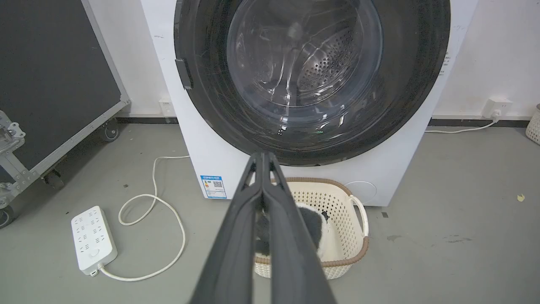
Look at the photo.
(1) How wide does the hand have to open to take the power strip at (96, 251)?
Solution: Maybe 10.7cm.
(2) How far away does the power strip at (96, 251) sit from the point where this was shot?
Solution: 57.6cm or so.
